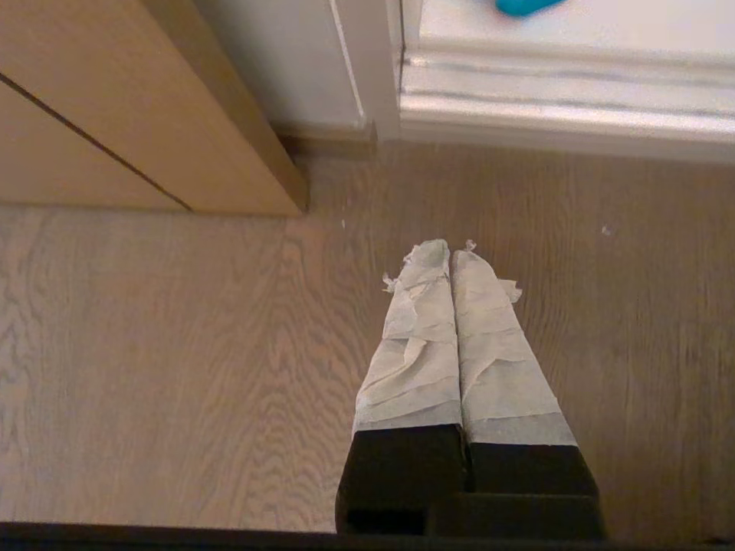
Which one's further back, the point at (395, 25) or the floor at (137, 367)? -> floor at (137, 367)
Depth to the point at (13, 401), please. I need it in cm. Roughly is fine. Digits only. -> 68
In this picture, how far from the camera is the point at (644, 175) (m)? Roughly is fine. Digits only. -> 0.65
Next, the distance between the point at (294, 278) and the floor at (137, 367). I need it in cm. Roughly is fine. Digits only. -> 24
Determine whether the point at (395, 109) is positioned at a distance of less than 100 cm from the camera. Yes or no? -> yes
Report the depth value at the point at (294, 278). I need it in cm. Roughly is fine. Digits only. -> 67
